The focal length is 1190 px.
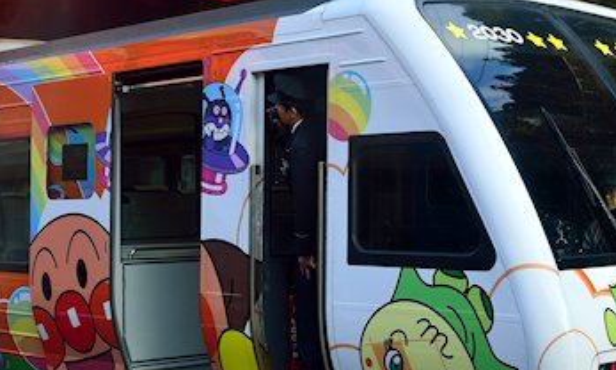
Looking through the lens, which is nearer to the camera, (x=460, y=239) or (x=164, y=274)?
(x=460, y=239)

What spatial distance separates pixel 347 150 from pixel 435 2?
0.84m

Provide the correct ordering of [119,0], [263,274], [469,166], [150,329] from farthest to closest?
[119,0], [150,329], [263,274], [469,166]

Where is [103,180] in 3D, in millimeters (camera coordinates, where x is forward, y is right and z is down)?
(7304, -1251, -27)

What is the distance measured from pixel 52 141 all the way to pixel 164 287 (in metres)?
1.20

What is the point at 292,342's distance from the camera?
6.31 m

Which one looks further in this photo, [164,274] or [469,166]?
[164,274]

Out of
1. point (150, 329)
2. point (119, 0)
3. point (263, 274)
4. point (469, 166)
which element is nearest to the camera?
point (469, 166)

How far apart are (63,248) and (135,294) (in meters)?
0.58

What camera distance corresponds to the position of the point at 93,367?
24.7 feet

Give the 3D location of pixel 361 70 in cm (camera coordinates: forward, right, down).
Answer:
(578, 26, -56)

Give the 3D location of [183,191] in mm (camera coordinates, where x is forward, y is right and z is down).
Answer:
(8123, -848, 43)

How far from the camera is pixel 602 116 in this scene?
18.8ft

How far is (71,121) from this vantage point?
7.56 meters

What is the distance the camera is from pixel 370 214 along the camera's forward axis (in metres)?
5.71

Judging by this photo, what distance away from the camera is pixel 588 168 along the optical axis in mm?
5476

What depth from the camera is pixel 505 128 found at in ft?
17.5

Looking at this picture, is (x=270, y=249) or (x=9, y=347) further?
(x=9, y=347)

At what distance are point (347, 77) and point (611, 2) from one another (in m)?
4.94

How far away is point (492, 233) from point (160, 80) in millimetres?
2706

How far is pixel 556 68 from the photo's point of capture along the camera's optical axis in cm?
576

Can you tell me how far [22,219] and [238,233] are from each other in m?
2.41

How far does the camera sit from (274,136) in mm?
6332
